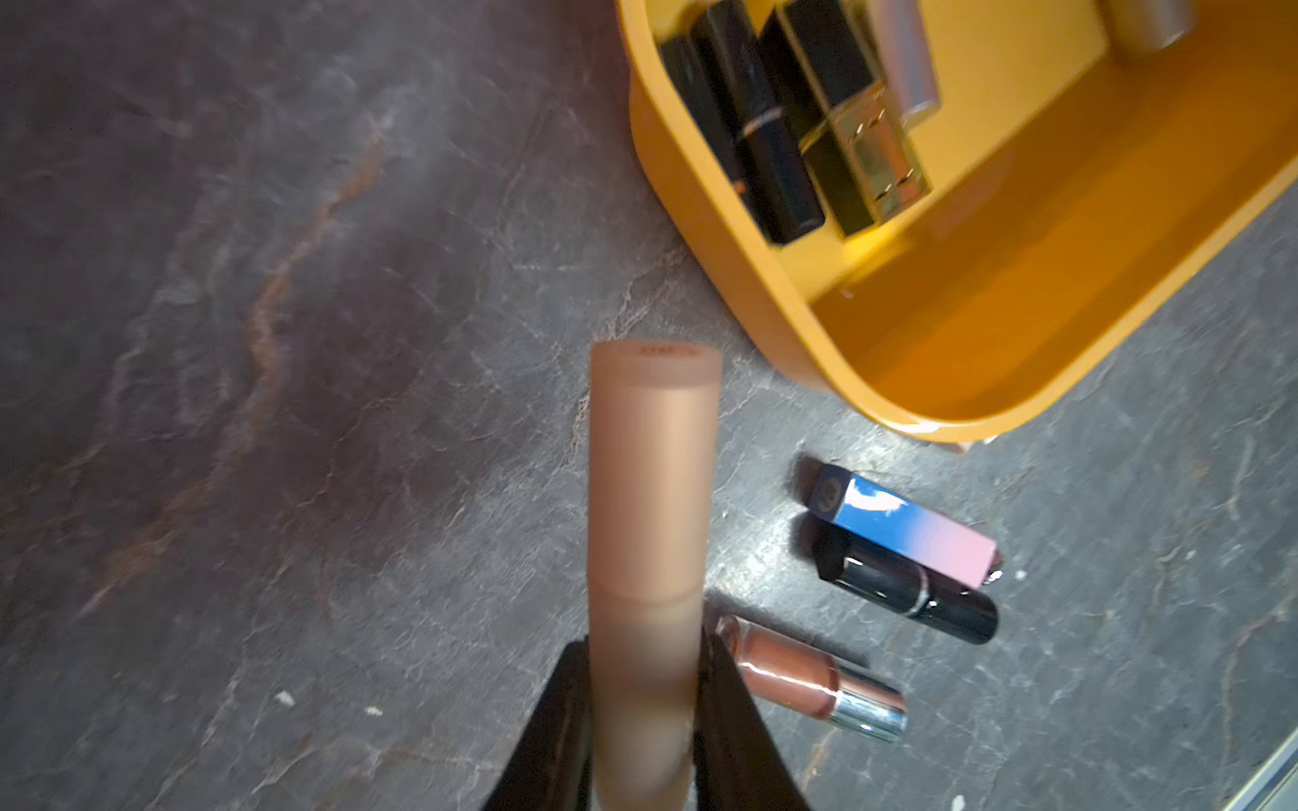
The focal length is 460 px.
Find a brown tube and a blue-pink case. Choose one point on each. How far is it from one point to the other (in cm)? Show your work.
Brown tube: at (808, 678), depth ~ 16.9 cm
Blue-pink case: at (913, 526), depth ~ 17.2 cm
Difference in the image plane ~ 6.6 cm
Depth difference = 17.2 - 16.9 = 0.3 cm
Total distance = sqrt(difference in the image plane**2 + depth difference**2) = sqrt(6.6**2 + 0.3**2) = 6.6 cm
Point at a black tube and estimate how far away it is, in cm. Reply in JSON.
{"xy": [913, 597], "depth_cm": 17.4}
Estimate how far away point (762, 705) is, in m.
0.19
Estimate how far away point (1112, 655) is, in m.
0.22
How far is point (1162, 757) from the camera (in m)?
0.22
